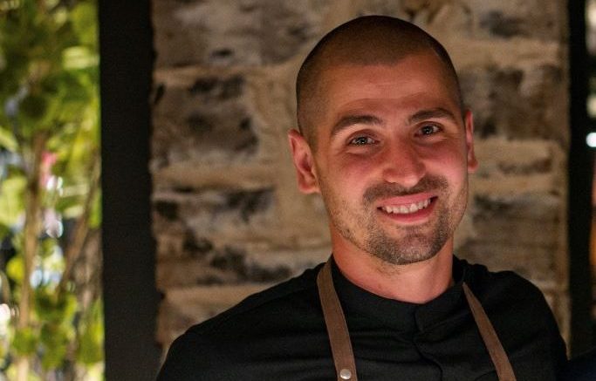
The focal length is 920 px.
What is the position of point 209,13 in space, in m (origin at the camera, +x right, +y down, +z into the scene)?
(-0.21, -0.41, 2.14)

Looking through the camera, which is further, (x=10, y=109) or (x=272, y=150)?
(x=10, y=109)

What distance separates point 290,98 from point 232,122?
0.14 m

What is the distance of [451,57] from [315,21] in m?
0.32

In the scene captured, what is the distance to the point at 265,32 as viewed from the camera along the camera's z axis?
2.13m

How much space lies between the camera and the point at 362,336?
1590 millimetres

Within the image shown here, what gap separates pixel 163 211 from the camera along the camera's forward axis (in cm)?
213

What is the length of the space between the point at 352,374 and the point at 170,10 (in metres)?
1.03

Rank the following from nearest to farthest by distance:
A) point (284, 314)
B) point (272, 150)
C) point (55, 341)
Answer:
point (284, 314) < point (272, 150) < point (55, 341)

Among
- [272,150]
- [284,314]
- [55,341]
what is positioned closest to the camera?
[284,314]

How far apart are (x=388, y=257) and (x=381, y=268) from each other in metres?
0.07

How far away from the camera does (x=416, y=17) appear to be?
2119 mm

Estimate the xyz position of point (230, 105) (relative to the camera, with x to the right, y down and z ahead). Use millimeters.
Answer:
(-156, -197, 2133)

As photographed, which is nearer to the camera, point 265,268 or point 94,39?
point 265,268

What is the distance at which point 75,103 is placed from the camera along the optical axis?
8.51 ft

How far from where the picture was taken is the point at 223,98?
214cm

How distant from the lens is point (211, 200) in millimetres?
2131

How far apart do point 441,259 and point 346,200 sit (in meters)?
0.23

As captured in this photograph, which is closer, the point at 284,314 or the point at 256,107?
the point at 284,314

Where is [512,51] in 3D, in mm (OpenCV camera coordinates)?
(491, -319, 2098)

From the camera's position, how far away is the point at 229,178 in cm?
213

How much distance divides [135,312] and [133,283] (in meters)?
0.07

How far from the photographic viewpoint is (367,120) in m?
1.60
